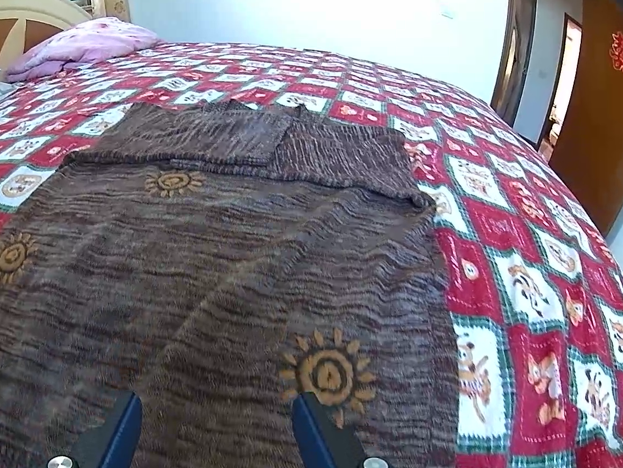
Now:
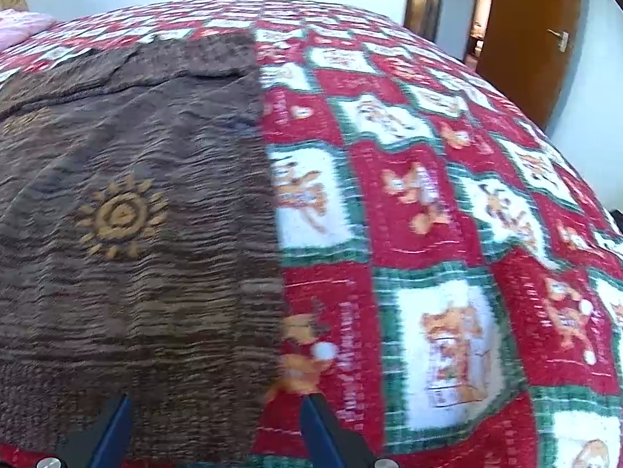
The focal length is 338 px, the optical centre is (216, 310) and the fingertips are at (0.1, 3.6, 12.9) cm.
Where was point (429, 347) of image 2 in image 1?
out of view
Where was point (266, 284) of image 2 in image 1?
out of view
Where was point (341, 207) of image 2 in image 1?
[500, 399]
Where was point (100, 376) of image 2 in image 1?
out of view
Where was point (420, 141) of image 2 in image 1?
[556, 327]
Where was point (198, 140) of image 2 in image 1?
[398, 299]
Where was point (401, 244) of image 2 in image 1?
[528, 433]
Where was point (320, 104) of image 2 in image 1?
[481, 261]
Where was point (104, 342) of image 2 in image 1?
out of view
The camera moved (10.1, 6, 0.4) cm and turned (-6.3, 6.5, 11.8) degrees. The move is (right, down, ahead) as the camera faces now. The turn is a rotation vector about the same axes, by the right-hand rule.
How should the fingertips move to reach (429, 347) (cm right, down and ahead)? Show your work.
In image 1: out of view, so can't triangulate
Depth by eye ≈ 14.3 cm
Right of the camera ≈ 10.6 cm
Down from the camera ≈ 1.8 cm
From the fingertips = (right, down, depth) - fingertips = (10.6, 1.8, 14.3) - (0.1, 3.6, 12.9) = (10.5, -1.8, 1.4) cm
Would the fingertips close on that exact spot? no
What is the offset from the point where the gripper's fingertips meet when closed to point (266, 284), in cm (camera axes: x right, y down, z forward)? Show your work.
In image 1: out of view, so can't triangulate
Depth by eye ≈ 16.1 cm
Right of the camera = (x - centre x) · depth / focal length = (266 - 216) · 16.1 / 338 = 2.4 cm
Down from the camera = (y - centre y) · depth / focal length = (284 - 310) · 16.1 / 338 = -1.2 cm
From the fingertips = (right, down, depth) - fingertips = (2.4, -1.2, 16.1) - (0.1, 3.6, 12.9) = (2.3, -4.8, 3.2) cm
Would the fingertips close on that exact spot? no
